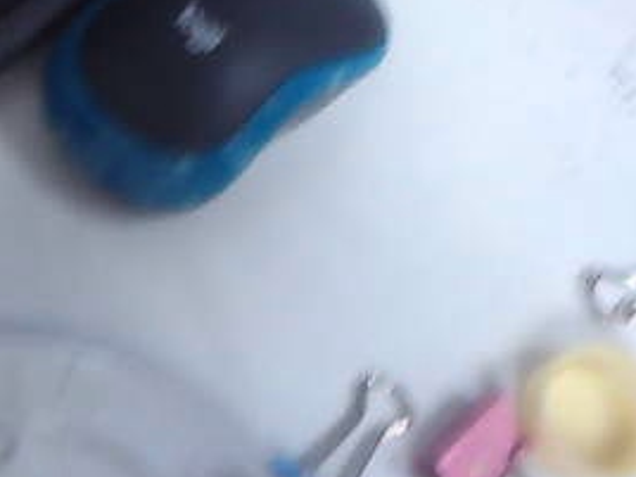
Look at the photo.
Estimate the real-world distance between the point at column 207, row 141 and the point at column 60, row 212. 43mm
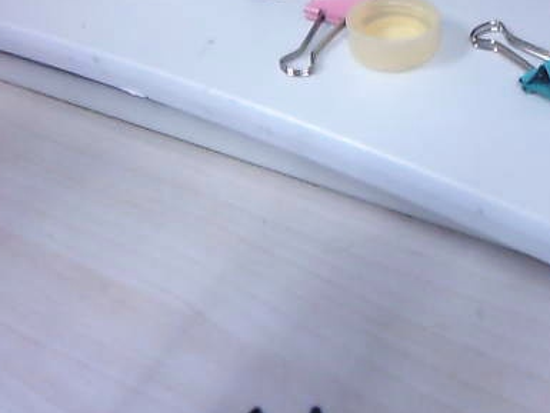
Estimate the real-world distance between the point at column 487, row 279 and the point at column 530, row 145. 59mm
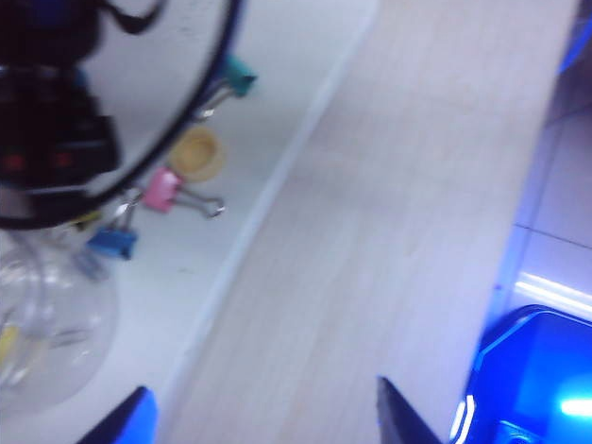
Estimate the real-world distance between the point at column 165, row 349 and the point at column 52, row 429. 79mm
